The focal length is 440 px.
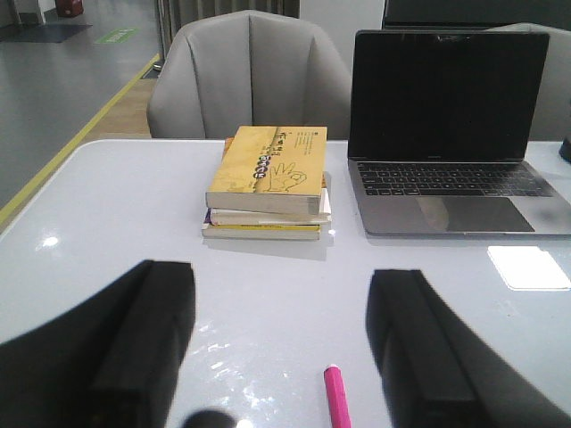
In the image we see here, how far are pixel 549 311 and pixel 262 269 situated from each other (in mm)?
314

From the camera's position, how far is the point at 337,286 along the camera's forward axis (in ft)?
1.631

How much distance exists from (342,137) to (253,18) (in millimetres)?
358

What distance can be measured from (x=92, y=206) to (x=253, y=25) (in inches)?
24.51

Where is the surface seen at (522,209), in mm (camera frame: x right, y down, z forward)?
(331, 22, 619)

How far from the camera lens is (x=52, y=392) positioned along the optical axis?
0.211 feet

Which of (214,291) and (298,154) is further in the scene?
(298,154)

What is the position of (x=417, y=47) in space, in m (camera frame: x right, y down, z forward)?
(0.203, -0.226, 0.680)

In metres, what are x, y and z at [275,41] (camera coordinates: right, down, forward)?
(-0.026, -0.359, 1.033)

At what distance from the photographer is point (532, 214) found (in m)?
0.611

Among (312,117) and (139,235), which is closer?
(139,235)

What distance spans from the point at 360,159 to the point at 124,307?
0.675 meters

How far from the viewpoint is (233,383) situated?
15.42 inches

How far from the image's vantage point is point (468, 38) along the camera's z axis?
2.221ft

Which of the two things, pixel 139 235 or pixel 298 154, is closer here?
pixel 139 235

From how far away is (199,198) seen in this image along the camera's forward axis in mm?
650

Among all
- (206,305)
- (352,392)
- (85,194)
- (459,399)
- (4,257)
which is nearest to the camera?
(459,399)

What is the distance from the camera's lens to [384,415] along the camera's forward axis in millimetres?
369

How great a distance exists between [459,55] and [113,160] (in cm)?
58.7

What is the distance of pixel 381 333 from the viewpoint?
98 mm

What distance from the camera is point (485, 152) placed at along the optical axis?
74.5 centimetres

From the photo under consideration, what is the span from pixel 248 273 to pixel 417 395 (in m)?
0.449

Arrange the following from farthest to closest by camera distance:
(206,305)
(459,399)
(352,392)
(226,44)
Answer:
1. (226,44)
2. (206,305)
3. (352,392)
4. (459,399)
